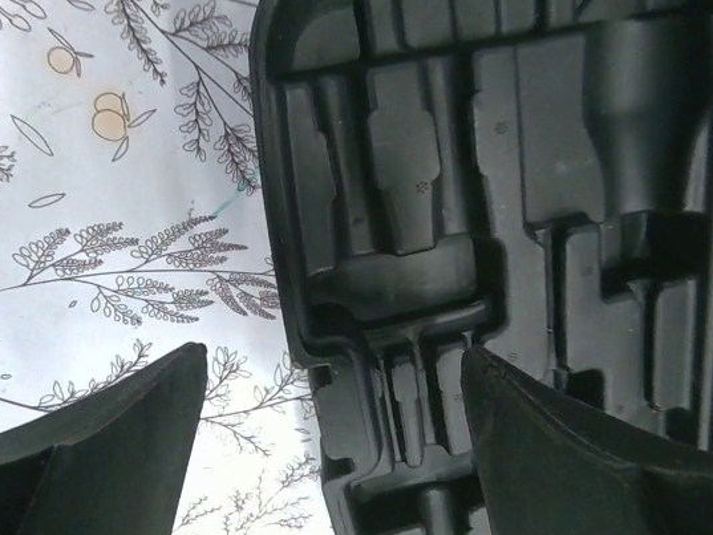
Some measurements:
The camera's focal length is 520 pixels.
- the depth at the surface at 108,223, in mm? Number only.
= 157
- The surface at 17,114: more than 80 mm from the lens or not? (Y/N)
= Y
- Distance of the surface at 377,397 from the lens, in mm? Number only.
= 147
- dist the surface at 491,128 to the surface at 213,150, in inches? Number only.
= 3
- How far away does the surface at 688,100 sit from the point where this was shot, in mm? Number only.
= 158
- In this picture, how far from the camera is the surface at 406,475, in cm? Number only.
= 17
